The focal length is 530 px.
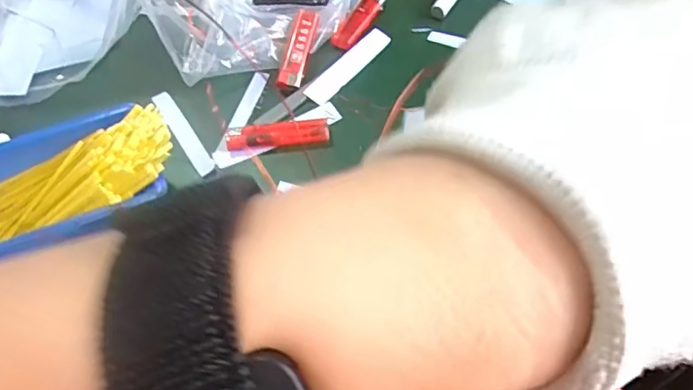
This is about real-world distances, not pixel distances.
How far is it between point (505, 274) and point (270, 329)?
35 millimetres

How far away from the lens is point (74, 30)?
1.793 feet

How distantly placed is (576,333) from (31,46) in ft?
1.969

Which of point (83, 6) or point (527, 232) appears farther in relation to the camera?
point (83, 6)

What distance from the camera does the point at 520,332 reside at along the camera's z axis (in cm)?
7.8

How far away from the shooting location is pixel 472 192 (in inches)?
3.35

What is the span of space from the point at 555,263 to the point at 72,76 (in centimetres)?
51.8

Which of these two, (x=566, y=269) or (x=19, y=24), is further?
(x=19, y=24)

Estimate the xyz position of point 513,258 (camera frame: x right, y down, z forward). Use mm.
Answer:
(25, 9, 80)

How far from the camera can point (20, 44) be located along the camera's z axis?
0.525 meters

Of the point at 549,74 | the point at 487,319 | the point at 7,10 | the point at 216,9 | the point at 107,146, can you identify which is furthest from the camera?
the point at 7,10

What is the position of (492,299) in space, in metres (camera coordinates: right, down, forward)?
(0.021, 0.015, 0.078)

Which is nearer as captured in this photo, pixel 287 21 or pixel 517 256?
pixel 517 256

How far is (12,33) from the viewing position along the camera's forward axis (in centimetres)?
52.8

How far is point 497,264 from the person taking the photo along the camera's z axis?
0.079 meters

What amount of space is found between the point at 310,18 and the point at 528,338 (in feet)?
1.503

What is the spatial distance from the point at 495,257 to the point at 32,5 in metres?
0.638

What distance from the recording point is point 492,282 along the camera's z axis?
0.258 ft

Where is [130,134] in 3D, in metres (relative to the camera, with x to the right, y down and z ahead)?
(-0.147, -0.042, 0.358)

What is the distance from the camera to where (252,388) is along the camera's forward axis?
74 millimetres

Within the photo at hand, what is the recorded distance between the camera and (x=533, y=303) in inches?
3.09

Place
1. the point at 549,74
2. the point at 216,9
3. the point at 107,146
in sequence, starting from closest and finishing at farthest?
the point at 549,74
the point at 107,146
the point at 216,9

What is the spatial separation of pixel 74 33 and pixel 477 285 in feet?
1.919
